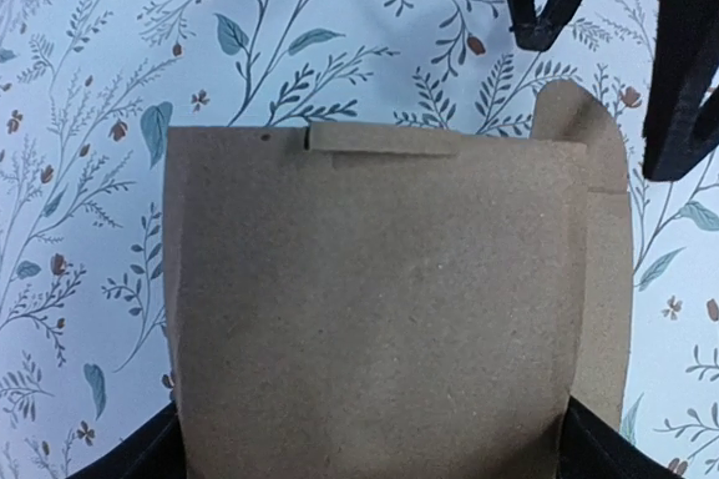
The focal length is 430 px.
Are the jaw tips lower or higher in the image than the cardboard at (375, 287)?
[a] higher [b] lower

b

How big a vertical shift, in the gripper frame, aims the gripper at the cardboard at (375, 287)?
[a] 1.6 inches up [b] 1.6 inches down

a

